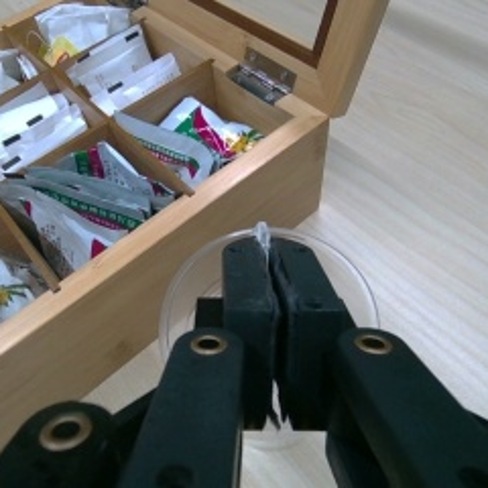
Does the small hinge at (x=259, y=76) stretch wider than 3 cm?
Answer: Nope
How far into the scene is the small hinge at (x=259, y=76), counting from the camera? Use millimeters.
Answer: 241 mm
